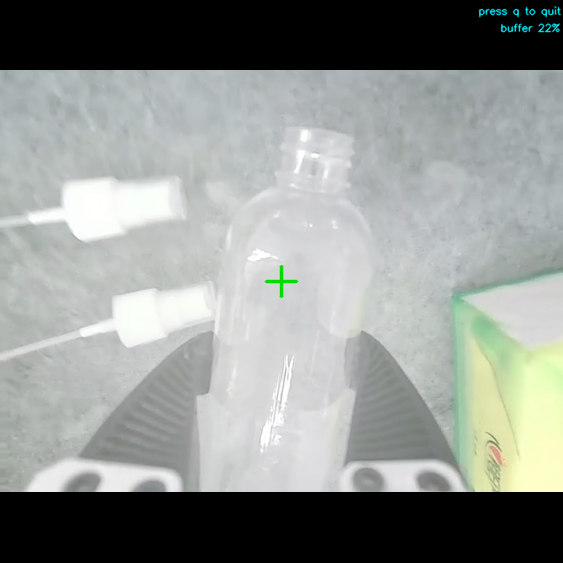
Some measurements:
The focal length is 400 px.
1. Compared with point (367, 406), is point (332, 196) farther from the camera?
yes
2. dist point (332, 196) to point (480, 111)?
0.091 metres
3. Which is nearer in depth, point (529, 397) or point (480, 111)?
point (529, 397)
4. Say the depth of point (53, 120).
0.156 metres
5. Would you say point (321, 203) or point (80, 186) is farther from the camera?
point (80, 186)
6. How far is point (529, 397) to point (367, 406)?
0.081 metres
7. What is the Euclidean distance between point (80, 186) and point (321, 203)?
0.092 metres
